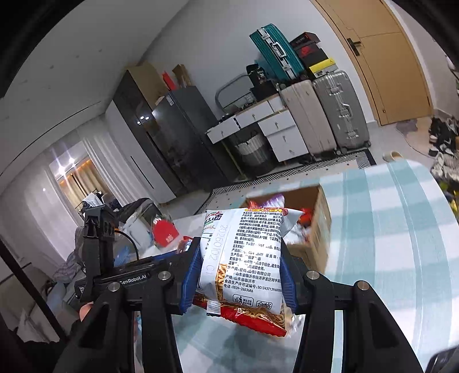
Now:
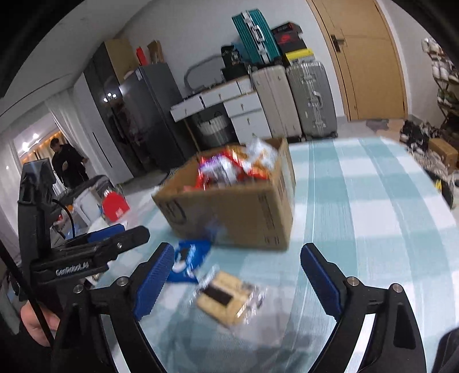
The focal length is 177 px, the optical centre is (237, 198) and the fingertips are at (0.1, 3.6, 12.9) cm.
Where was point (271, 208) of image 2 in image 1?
[310, 258]
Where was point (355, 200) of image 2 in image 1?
[380, 235]
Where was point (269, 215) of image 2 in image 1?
[308, 261]
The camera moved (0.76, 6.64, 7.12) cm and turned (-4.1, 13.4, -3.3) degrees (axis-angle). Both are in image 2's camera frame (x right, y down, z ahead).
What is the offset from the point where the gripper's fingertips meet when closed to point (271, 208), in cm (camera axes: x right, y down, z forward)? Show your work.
Match in image 1: (310, 258)
Lens distortion: too large to triangulate
Depth ~ 20.4 cm
Right of the camera = (x - centre x) * depth / focal length = (271 - 237) * 20.4 / 177 = 3.9 cm
Down from the camera = (y - centre y) * depth / focal length = (208 - 198) * 20.4 / 177 = 1.2 cm
From the fingertips = (right, down, depth) - fingertips = (3.9, 1.2, 20.4) - (0.1, 3.6, 12.9) = (3.8, -2.4, 7.5) cm
Would closing now pinch that exact spot? no
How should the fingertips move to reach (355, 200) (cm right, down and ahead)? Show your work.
Match in image 1: (380, 235)
Lens distortion: too large to triangulate
Depth ~ 26.7 cm
Right of the camera ~ 21.3 cm
Down from the camera ~ 0.4 cm
From the fingertips = (right, down, depth) - fingertips = (21.3, 0.4, 26.7) - (0.1, 3.6, 12.9) = (21.2, -3.2, 13.8) cm
Would closing now pinch that exact spot? no
